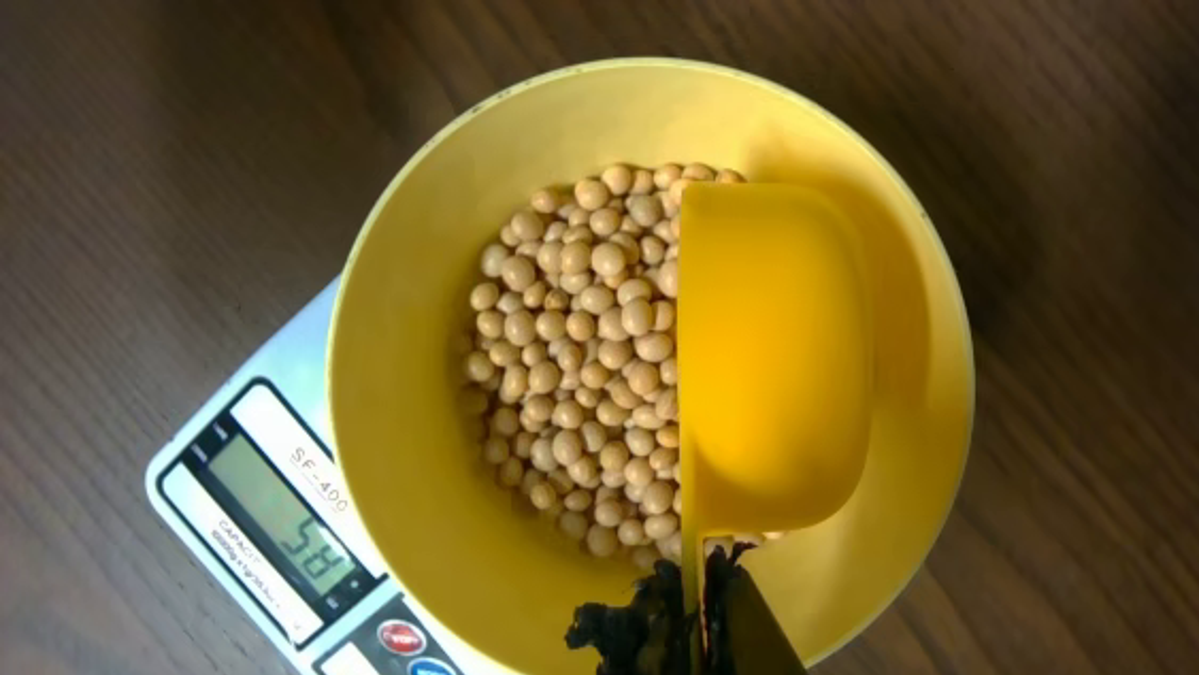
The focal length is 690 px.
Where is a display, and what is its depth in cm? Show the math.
Pixel: (305, 541)
Endpoints: (223, 448), (337, 580)
Span in pixels = √((337 − 223)² + (580 − 448)²) = 174 px
Real span ≈ 5.1 cm
Depth = focal length × real span / span in pixels = 690 × 5.1 / 174 = 20.2 cm
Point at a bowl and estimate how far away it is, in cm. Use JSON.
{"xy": [484, 565], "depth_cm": 14.8}
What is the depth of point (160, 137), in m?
0.209
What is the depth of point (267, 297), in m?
0.213
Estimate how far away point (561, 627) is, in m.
0.146
